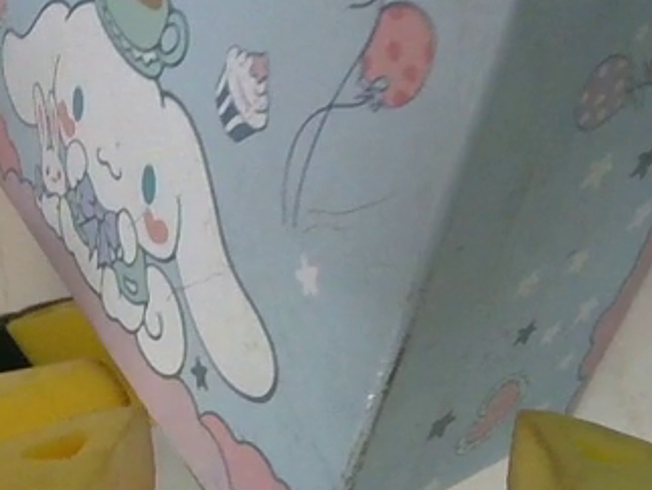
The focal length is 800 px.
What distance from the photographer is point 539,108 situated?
3.60 inches

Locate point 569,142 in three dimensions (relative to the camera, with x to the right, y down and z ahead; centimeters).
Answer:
(3.1, -1.3, 10.1)

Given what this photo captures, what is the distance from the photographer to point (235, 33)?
4.65 inches

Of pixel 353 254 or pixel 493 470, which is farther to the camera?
pixel 493 470

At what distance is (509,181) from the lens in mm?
97

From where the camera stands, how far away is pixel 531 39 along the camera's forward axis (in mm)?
83

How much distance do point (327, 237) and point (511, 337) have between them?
3.6 centimetres

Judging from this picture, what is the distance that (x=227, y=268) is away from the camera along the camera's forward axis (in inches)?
5.18

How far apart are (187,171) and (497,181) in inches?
2.44

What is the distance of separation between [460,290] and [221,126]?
47mm

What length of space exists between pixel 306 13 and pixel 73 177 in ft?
0.316

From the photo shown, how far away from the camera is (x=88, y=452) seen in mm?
81

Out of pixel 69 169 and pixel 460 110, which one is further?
pixel 69 169

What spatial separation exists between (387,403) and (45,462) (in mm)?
47

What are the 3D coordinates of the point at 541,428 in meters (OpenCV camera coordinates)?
(0.023, 0.019, 0.088)

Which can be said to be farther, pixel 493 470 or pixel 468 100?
pixel 493 470

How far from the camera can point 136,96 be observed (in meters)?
0.148

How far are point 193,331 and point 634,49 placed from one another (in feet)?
0.289

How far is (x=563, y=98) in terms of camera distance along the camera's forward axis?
9.3 cm

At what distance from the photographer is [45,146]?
19.3 centimetres

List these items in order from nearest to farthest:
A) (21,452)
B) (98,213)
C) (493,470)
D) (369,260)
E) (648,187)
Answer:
(21,452)
(369,260)
(648,187)
(98,213)
(493,470)

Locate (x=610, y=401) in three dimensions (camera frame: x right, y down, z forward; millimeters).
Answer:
(59, 32, 169)

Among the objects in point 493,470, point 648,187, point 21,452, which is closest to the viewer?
point 21,452
